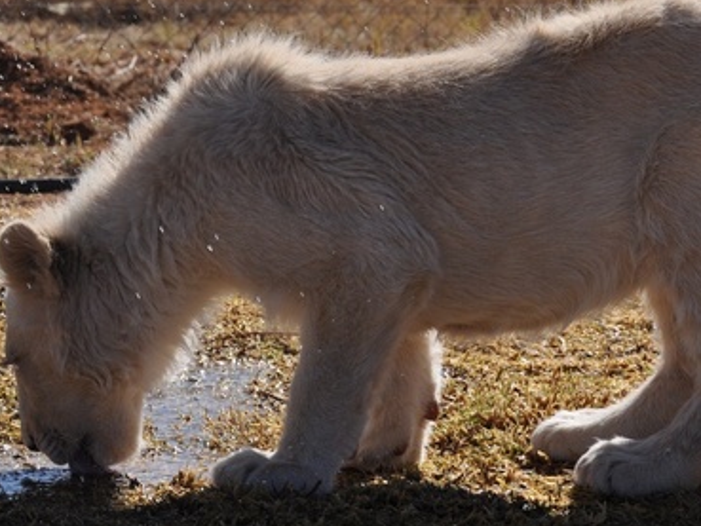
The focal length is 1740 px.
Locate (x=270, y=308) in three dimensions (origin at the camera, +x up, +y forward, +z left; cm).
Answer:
(-11, 421, 19)

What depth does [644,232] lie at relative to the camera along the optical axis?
165 inches

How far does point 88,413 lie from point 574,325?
6.70 feet

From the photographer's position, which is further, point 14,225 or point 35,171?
point 35,171

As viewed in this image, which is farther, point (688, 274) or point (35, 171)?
point (35, 171)

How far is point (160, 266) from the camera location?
4254 millimetres

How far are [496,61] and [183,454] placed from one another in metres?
1.29

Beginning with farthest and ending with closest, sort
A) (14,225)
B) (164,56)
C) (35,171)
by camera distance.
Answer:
(164,56) → (35,171) → (14,225)

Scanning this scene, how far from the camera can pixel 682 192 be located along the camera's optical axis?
4145 millimetres

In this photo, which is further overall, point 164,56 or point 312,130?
point 164,56

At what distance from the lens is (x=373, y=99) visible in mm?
4361

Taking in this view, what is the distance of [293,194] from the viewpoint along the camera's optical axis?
4.16 m

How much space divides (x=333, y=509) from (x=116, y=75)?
5745 mm

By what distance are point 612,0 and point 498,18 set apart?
5764 millimetres

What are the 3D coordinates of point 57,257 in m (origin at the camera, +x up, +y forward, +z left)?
(0.01, 4.26, 0.71)

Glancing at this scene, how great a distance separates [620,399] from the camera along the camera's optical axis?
500 centimetres

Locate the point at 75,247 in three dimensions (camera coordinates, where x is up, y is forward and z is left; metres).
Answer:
(0.04, 4.29, 0.67)

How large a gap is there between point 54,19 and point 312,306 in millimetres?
7106

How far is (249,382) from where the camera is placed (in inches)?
200

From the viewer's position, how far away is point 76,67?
367 inches

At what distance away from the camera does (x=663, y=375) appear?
14.9 feet

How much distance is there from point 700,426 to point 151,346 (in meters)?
1.36

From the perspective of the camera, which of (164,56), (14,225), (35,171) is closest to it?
(14,225)
